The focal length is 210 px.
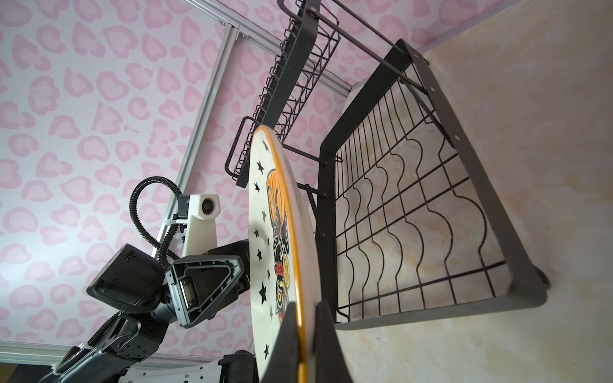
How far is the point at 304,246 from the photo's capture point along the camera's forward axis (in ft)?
0.31

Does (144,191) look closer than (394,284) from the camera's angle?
No

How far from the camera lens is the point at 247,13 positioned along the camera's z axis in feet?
1.94

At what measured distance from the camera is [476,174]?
208 mm

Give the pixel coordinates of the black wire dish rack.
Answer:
(327, 232)

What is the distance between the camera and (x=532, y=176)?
0.689ft

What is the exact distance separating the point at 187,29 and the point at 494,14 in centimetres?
70.3

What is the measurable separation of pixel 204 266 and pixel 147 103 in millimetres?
606

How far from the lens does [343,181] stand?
49.9 centimetres

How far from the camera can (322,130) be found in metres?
0.77

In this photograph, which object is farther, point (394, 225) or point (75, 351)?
point (75, 351)

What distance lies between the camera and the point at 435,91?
11.67 inches

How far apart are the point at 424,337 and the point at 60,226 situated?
90.6 centimetres

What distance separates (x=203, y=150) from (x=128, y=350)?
505 mm

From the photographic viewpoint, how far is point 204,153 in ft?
2.22

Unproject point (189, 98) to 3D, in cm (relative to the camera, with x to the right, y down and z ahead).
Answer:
(-34.3, -26.5, 63.9)

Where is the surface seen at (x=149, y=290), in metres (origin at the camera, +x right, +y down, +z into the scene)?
(-0.202, 0.120, 0.280)

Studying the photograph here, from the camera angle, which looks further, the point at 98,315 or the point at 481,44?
the point at 98,315
